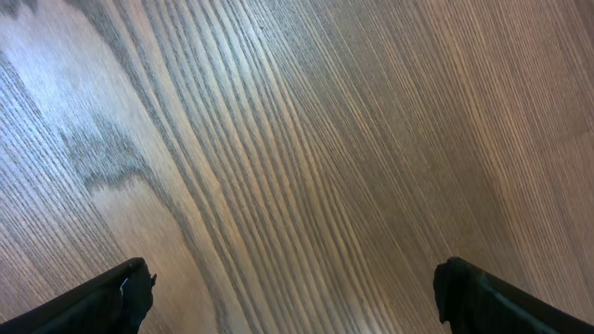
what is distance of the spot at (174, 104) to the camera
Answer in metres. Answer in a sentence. The depth of the spot at (174, 104) is 0.20 metres.
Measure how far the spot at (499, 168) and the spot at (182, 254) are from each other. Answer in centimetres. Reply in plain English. Straight-line distance, the spot at (499, 168) to the spot at (182, 254): 25 centimetres.
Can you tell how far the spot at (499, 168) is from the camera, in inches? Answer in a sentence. Relative to the camera, the spot at (499, 168) sits at a depth of 10 inches.
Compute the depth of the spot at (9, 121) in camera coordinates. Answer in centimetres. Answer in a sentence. From the viewpoint of this photo, the spot at (9, 121) is 19 centimetres away.
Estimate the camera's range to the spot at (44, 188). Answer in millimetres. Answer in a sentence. In this image, the depth of the spot at (44, 188) is roughly 193 millimetres.
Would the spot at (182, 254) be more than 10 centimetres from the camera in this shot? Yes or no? yes
